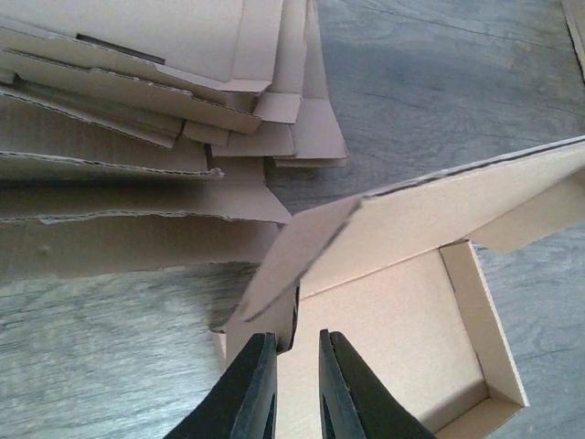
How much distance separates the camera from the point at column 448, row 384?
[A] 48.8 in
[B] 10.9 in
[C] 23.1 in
[B] 10.9 in
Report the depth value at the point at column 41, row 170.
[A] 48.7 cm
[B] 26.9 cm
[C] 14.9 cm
[C] 14.9 cm
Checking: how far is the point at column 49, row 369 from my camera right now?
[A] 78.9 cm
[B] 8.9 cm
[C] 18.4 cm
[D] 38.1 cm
[C] 18.4 cm
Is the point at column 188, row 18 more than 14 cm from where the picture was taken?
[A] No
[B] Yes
[B] Yes
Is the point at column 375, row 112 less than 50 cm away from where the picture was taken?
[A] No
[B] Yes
[B] Yes
